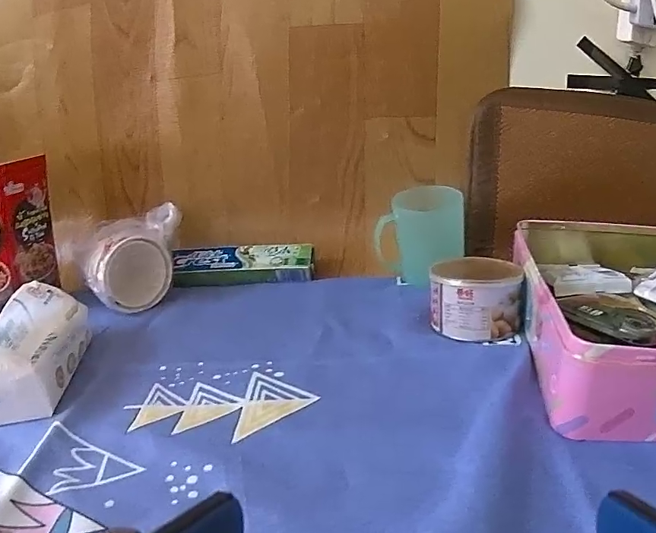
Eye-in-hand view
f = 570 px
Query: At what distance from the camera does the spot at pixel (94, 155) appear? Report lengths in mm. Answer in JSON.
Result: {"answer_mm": 683}
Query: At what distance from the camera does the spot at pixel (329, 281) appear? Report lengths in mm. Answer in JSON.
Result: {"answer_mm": 621}
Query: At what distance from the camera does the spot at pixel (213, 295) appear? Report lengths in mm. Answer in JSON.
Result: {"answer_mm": 600}
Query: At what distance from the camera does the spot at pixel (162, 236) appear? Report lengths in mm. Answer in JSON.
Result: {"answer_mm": 608}
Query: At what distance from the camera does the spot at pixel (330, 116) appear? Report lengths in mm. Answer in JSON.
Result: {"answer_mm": 649}
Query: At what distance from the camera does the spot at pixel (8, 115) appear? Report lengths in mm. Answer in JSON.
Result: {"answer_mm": 663}
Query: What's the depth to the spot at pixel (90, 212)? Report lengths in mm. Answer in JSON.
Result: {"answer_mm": 708}
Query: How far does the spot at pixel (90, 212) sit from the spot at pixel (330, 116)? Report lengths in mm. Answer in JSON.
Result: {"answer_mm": 335}
